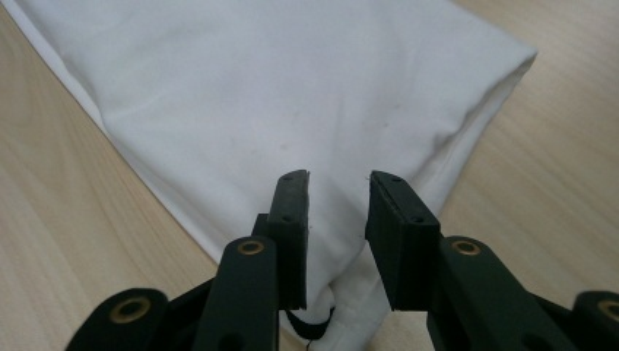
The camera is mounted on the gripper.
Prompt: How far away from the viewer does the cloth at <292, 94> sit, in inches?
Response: Estimated at 6.0 inches.

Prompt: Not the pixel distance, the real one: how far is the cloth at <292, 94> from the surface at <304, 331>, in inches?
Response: About 4.1 inches.

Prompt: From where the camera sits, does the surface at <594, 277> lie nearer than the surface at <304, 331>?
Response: No

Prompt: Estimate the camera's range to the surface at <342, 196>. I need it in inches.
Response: The surface at <342, 196> sits about 4.5 inches away.

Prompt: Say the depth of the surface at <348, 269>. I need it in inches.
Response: It's about 3.9 inches away.

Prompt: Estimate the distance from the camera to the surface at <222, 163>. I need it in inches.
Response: Somewhere near 5.0 inches.

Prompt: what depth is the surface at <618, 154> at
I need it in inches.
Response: Around 5.8 inches.

